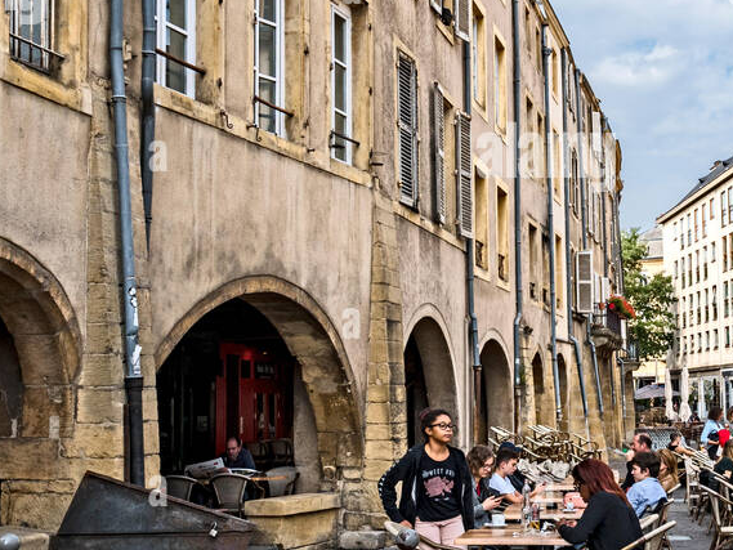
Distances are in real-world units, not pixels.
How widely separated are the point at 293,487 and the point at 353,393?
1400mm

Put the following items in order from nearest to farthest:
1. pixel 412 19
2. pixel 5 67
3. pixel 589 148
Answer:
pixel 5 67 → pixel 412 19 → pixel 589 148

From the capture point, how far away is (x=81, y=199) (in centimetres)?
1151

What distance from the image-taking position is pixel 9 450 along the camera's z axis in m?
11.4

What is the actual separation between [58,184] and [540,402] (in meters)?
22.8

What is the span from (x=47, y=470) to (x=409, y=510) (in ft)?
10.3

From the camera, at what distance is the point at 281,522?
1528 centimetres

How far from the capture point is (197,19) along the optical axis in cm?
1388

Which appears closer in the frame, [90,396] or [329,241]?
[90,396]

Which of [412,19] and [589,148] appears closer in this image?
[412,19]

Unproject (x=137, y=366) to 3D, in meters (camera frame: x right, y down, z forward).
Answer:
(-1.84, 0.74, 11.63)

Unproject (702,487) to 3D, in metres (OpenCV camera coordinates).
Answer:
(3.73, 2.38, 15.19)

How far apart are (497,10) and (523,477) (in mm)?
14708

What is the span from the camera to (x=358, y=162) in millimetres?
17317

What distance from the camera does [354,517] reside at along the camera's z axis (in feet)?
53.3

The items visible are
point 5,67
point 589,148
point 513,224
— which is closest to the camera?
point 5,67

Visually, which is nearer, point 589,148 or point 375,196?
point 375,196

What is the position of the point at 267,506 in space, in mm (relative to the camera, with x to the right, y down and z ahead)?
(-1044, 2488, 15277)

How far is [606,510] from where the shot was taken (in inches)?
350

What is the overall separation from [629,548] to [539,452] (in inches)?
702

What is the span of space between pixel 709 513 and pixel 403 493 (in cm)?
1092

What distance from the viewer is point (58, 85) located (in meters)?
11.2

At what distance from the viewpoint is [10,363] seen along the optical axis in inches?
453
